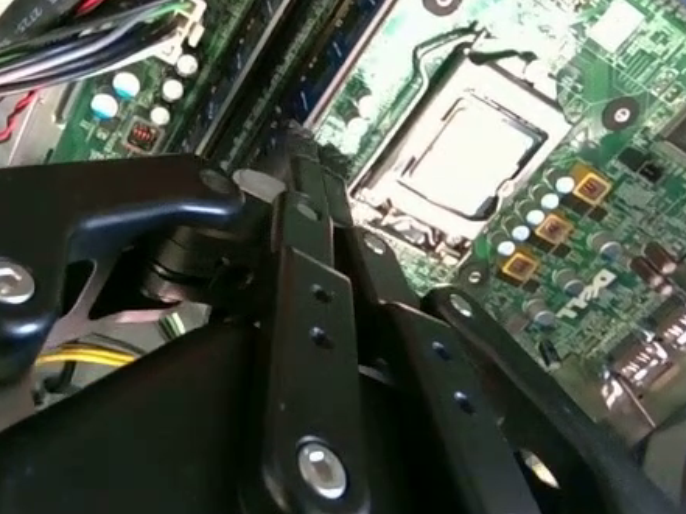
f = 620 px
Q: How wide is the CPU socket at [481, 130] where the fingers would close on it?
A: 5.5cm
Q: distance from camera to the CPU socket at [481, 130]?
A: 19.5cm
